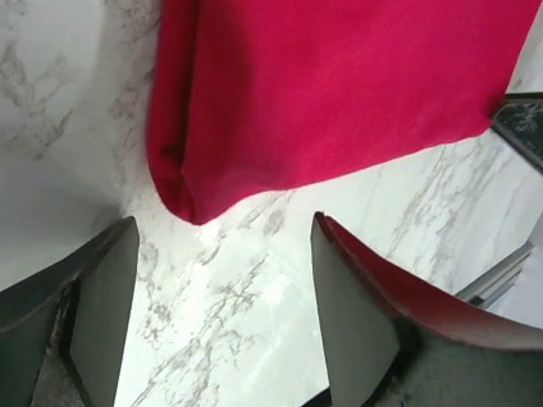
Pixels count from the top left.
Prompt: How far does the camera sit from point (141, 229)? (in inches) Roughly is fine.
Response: 6

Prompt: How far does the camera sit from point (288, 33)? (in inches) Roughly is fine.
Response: 5

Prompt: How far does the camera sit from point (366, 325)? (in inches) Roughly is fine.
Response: 4

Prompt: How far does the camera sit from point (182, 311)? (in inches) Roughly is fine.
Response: 8

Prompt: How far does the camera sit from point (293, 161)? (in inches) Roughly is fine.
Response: 6

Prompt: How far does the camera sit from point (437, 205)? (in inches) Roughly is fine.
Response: 14

